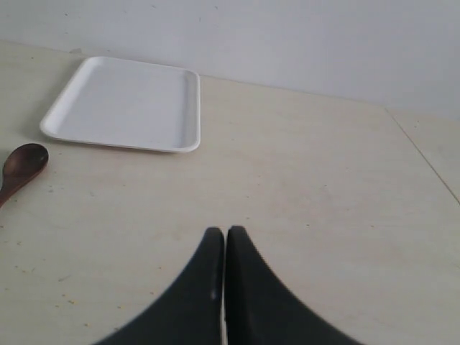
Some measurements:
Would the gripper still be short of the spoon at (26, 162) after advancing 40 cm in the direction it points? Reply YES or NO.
NO.
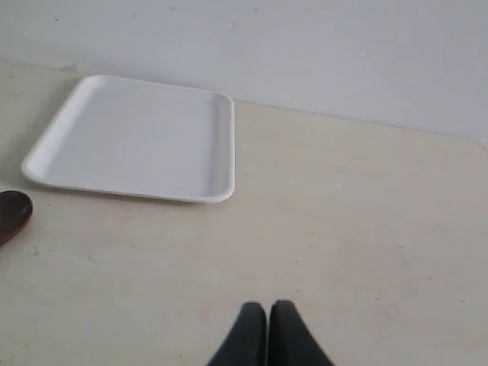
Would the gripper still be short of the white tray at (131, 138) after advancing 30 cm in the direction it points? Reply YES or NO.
YES.
